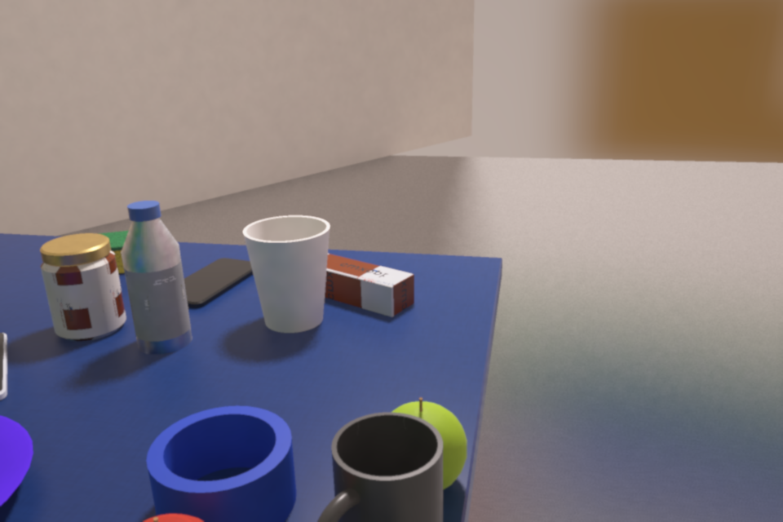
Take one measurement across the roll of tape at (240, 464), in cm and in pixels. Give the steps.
Actual size ≈ 9.6 cm
Endpoints: (147, 464), (293, 464)
Size in pixels = 293 - 147 = 146 px
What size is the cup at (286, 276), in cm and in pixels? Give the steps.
Actual size ≈ 13.2 cm
Endpoints: (286, 216), (286, 332)
Size in pixels = 332 - 216 = 116 px
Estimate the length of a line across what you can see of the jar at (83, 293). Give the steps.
Actual size ≈ 11.4 cm
Endpoints: (72, 235), (93, 339)
Size in pixels = √((93 - 72)² + (339 - 235)²) = 106 px
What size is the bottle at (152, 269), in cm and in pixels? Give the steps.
Actual size ≈ 15.7 cm
Endpoints: (142, 200), (165, 353)
Size in pixels = √((165 - 142)² + (353 - 200)²) = 155 px
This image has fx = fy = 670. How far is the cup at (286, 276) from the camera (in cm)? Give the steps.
Depth = focal length · actual size / size in pixels = 670 · 13.2 / 116 = 76.2 cm
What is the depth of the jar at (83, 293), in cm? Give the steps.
Depth = focal length · actual size / size in pixels = 670 · 11.4 / 106 = 72.1 cm
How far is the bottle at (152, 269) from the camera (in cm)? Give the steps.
Depth = focal length · actual size / size in pixels = 670 · 15.7 / 155 = 67.9 cm
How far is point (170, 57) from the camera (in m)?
3.63
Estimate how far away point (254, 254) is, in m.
0.70
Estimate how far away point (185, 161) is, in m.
3.84
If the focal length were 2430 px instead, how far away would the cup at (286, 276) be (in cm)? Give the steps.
Depth = focal length · actual size / size in pixels = 2430 · 13.2 / 116 = 276.5 cm
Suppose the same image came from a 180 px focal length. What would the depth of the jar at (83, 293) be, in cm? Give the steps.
Depth = focal length · actual size / size in pixels = 180 · 11.4 / 106 = 19.4 cm
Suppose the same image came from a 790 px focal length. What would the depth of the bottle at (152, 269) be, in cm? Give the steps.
Depth = focal length · actual size / size in pixels = 790 · 15.7 / 155 = 80.0 cm
